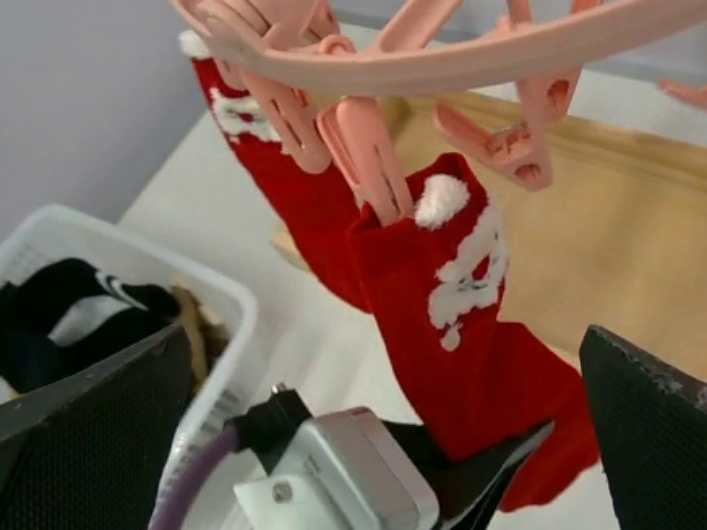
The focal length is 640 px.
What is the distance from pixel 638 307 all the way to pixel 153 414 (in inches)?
19.16

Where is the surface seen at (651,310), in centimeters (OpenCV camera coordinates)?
(25.2, 3.8, 52.0)

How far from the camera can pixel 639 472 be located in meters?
0.112

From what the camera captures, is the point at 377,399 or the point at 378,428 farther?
the point at 377,399

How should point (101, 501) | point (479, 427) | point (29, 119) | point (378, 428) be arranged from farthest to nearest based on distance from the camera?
1. point (29, 119)
2. point (479, 427)
3. point (378, 428)
4. point (101, 501)

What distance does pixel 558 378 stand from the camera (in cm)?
29.7

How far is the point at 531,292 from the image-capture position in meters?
0.568

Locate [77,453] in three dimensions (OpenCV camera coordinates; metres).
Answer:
(-0.042, 0.028, 0.099)

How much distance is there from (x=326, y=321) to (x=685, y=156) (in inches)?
14.34

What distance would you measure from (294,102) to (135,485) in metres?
0.140

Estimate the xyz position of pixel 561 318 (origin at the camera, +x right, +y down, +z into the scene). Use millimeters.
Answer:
(183, 47, 546)

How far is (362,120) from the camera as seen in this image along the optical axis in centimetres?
19.6

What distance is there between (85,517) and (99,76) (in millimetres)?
809

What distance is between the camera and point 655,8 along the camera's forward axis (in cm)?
15.8

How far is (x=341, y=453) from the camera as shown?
17.5cm

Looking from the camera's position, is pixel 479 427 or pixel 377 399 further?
pixel 377 399

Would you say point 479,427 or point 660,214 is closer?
point 479,427

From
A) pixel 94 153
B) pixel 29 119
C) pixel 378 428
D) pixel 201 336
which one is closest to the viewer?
pixel 378 428

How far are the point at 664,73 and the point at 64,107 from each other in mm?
697

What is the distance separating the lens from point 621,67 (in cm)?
66.7

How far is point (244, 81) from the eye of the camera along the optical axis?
223mm

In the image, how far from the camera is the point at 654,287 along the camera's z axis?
1.734 ft

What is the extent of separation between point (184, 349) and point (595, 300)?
0.465 m
